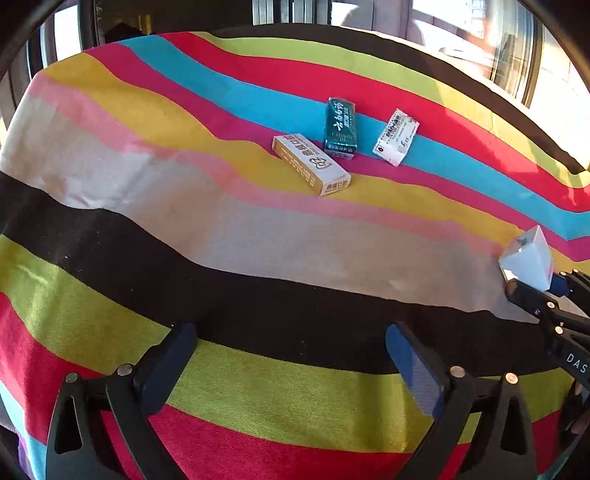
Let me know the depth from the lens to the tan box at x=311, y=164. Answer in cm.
approximately 17.5 centimeters
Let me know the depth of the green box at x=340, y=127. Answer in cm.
approximately 19.9 centimeters
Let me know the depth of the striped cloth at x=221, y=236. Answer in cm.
approximately 14.6 centimeters
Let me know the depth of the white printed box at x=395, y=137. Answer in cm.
approximately 18.8 centimeters
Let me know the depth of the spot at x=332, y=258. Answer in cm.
approximately 13.9 centimeters
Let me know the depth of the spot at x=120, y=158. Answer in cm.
approximately 12.5 centimeters
